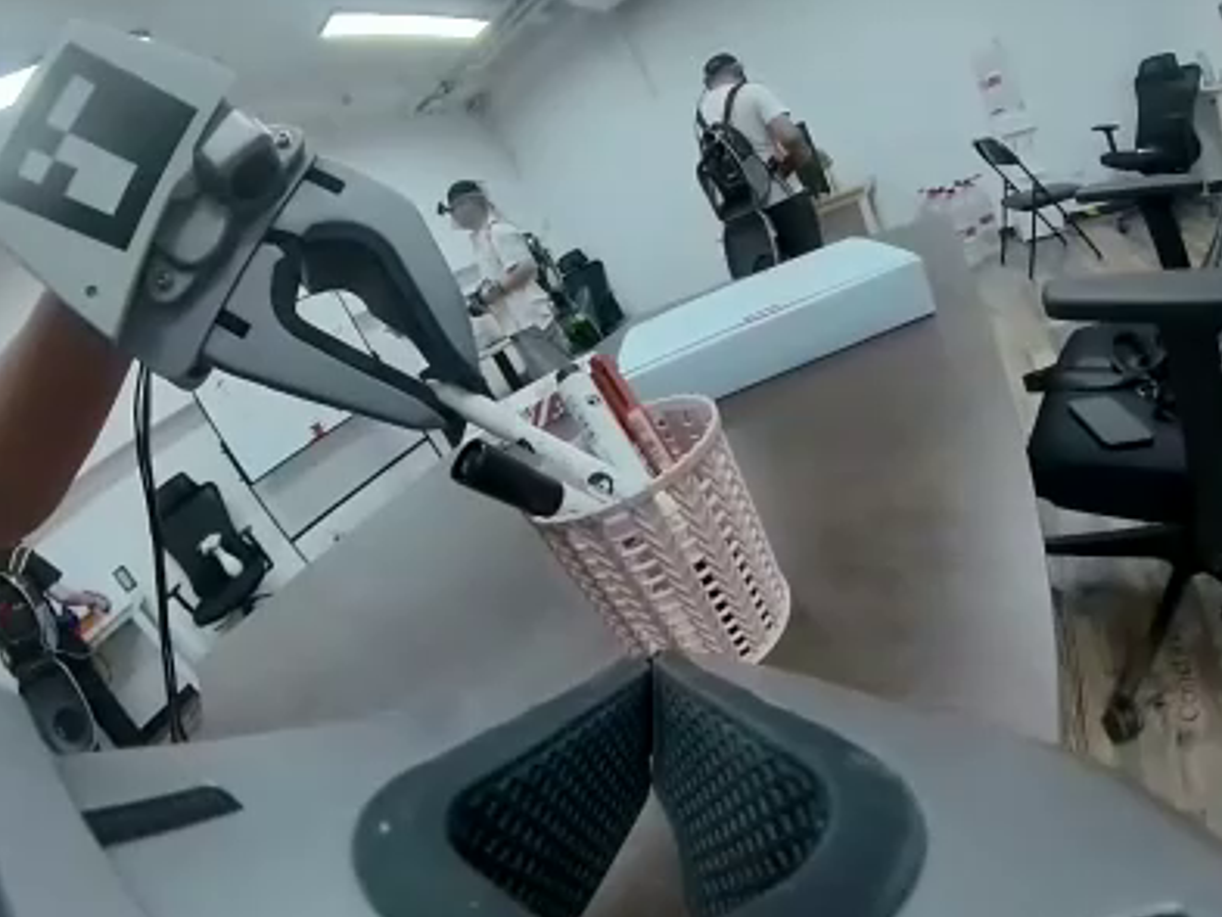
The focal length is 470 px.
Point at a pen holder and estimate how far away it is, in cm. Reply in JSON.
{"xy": [676, 564], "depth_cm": 15.9}
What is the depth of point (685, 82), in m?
3.312
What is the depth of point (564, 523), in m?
0.153
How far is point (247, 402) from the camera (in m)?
2.405
